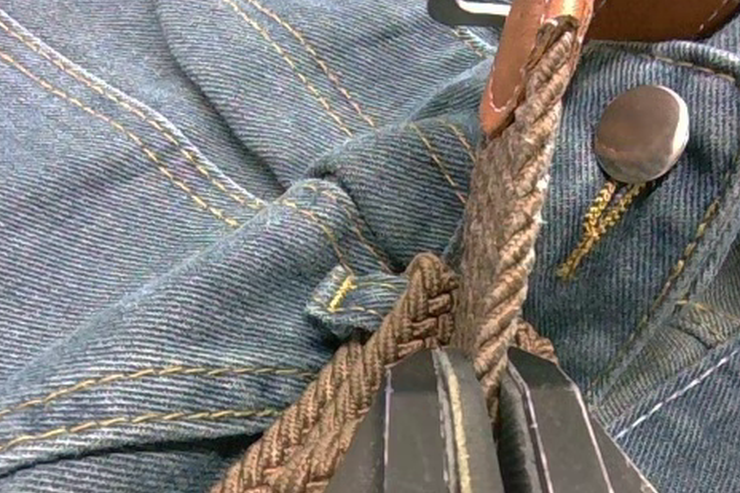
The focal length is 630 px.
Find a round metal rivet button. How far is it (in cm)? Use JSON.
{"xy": [641, 139], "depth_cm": 9.7}
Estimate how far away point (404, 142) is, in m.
0.127
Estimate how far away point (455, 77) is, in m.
0.147
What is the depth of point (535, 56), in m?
0.081
